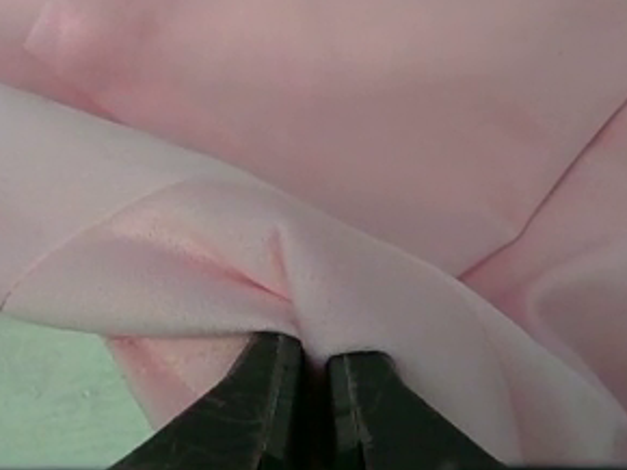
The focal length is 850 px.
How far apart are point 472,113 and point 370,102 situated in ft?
0.099

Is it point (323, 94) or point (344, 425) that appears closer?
point (344, 425)

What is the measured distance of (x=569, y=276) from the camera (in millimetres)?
241

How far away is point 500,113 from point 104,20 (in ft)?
0.421

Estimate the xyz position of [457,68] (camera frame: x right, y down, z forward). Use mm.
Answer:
(42, -49, 249)

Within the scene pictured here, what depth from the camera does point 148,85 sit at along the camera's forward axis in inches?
10.59

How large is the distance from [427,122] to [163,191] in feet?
0.348

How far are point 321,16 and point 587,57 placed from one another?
79 mm

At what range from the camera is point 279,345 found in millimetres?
124

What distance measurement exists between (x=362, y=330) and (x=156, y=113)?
151mm

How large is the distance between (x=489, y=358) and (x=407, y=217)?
9.3 centimetres

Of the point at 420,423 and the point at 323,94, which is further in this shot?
the point at 323,94

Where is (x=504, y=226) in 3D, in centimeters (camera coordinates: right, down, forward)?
(5.5, -0.3, 24.6)

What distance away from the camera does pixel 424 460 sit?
0.082 m

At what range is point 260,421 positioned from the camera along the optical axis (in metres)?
0.095

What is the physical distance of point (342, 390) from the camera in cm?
10.5

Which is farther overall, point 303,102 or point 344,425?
point 303,102

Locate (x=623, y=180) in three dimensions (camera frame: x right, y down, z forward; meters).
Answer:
(0.088, -0.015, 0.240)

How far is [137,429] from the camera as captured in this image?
0.268 metres

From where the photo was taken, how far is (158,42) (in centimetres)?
26.8

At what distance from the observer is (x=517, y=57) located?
0.246 meters
